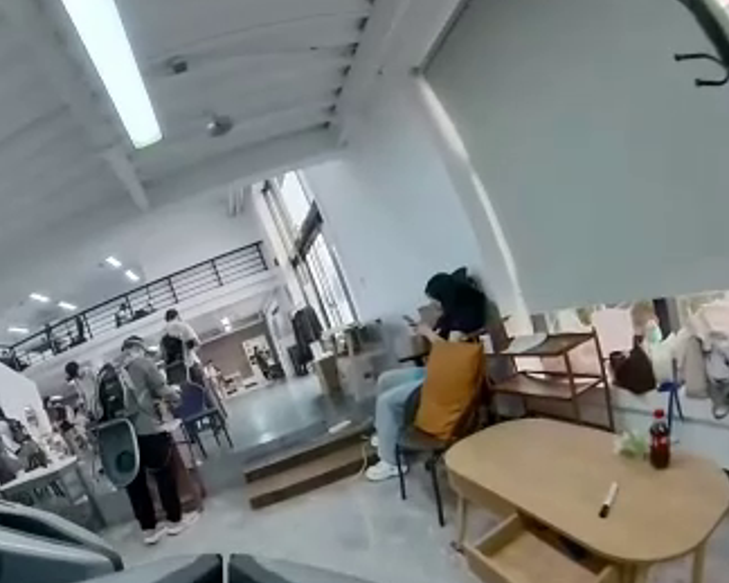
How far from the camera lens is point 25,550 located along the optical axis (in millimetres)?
70

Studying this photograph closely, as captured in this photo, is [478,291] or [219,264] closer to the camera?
[478,291]

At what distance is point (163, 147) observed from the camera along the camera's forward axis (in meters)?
2.444

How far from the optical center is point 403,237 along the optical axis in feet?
10.466

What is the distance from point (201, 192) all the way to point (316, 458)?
2516 millimetres

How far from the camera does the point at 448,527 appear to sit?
1.469m

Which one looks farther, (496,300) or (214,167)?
(214,167)

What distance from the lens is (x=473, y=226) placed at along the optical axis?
244.9 centimetres

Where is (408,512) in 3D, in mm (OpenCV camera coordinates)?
(315, 1160, 1683)

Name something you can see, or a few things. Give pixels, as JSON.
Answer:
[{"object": "drawer", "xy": [534, 575]}, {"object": "table", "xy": [590, 480]}]

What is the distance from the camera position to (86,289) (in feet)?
10.838

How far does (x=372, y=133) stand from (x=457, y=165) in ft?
2.937

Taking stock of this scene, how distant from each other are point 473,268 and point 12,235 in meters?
3.744

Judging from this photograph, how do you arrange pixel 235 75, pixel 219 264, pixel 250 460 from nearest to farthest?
pixel 235 75 < pixel 250 460 < pixel 219 264

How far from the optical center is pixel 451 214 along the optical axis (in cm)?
257.9

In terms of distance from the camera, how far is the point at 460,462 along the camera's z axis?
1248 mm

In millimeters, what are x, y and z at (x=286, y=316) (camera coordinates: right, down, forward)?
(-946, 289, 4251)

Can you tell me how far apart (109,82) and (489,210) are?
2329mm
